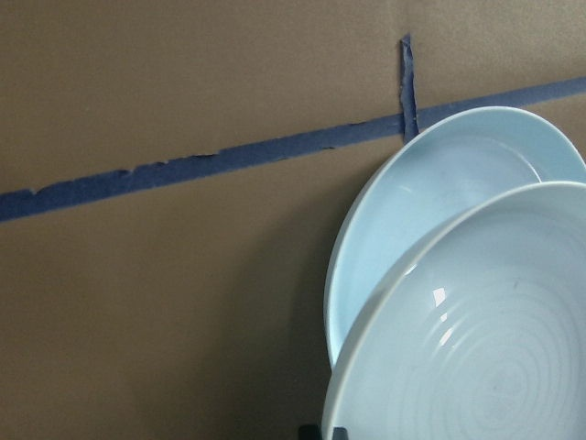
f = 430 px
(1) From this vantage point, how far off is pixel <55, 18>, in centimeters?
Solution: Around 15.1 cm.
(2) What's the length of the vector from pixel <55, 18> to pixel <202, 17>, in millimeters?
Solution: Looks like 52 mm.
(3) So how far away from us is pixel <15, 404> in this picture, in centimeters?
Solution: It's about 16.4 cm away.
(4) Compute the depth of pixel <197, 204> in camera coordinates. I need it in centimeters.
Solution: Somewhere near 18.0 cm.
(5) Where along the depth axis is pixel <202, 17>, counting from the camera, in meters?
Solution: 0.170 m from the camera.
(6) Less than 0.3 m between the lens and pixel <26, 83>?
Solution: yes
